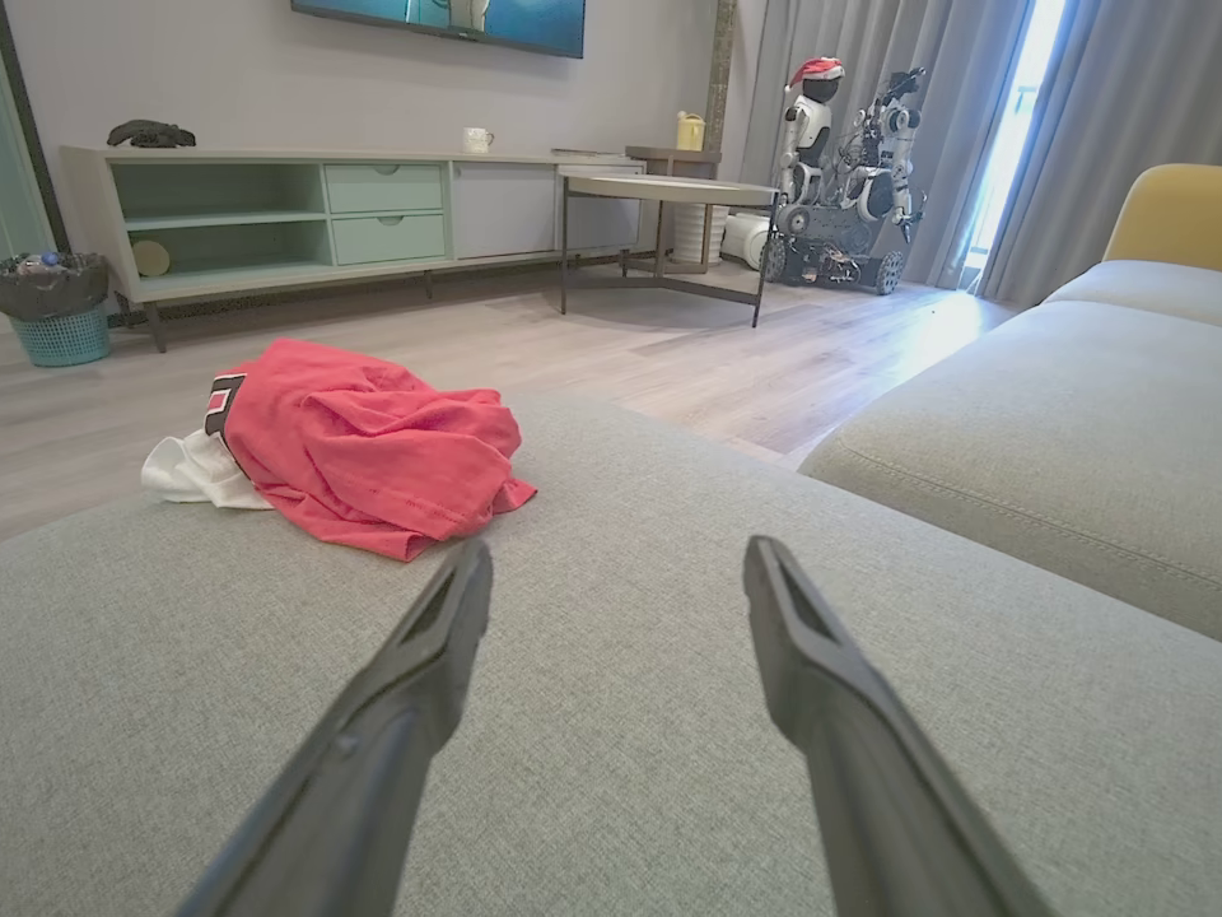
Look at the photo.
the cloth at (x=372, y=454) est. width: 7.8 inches
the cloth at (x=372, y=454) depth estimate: 13.4 inches
